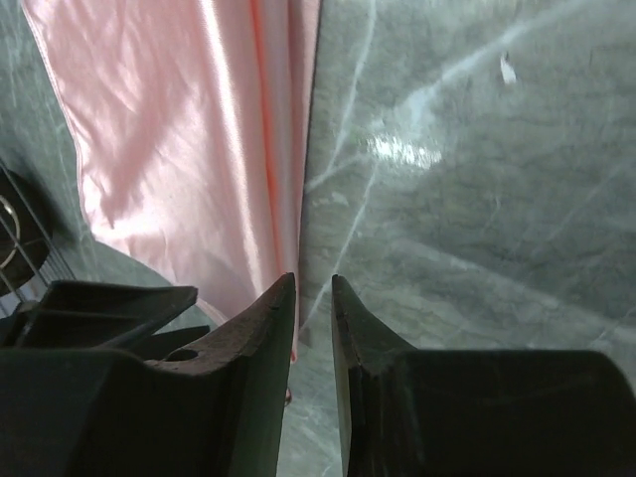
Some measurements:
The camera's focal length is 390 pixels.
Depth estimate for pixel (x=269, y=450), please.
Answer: About 0.095 metres.
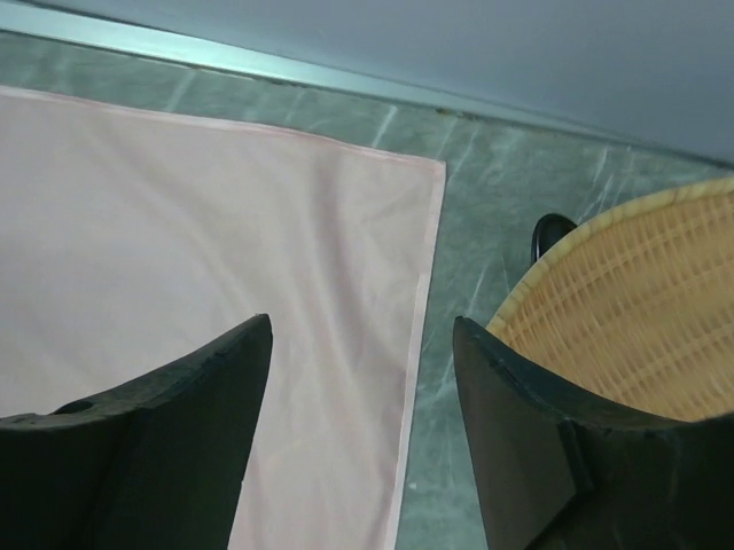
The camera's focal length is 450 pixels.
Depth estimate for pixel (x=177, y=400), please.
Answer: About 0.082 metres.
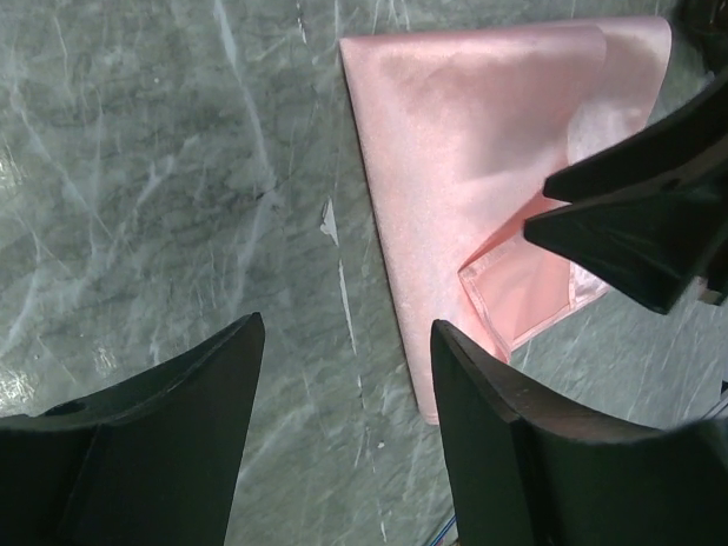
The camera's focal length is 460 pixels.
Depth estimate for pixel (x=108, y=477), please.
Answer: About 0.062 metres.
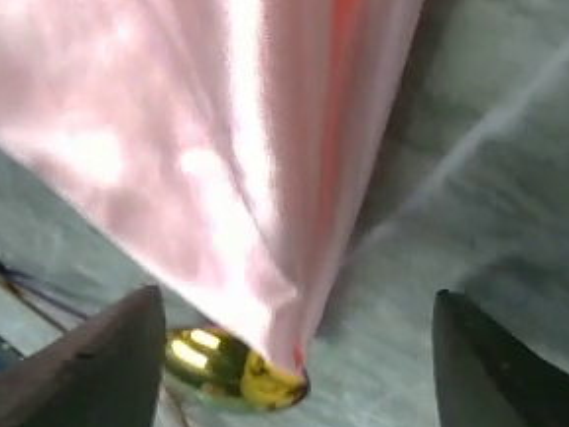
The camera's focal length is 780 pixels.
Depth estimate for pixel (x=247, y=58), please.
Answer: About 0.111 metres.
